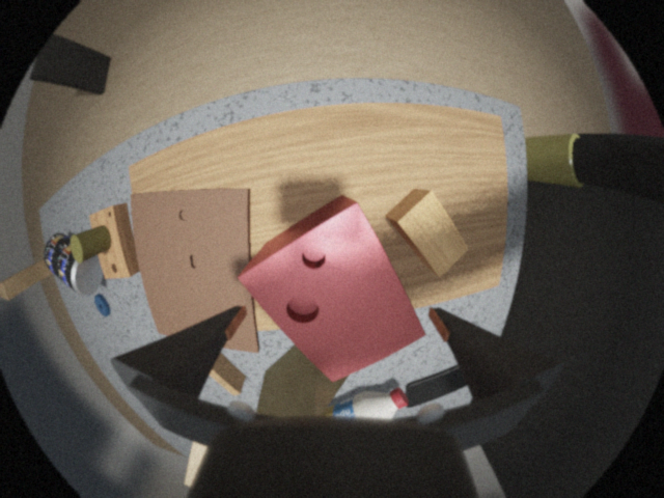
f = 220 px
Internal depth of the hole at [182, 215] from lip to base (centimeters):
0.4
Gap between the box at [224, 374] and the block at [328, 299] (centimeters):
14.5
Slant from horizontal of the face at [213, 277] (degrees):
0
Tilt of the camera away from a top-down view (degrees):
17
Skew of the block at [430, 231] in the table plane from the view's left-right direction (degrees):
47
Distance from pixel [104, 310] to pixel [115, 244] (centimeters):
16.6
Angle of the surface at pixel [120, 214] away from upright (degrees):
0
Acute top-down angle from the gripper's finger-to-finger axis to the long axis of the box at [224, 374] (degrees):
60
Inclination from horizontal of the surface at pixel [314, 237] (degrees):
1
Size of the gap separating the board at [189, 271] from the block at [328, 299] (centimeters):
1.5
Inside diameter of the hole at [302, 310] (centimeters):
2.1
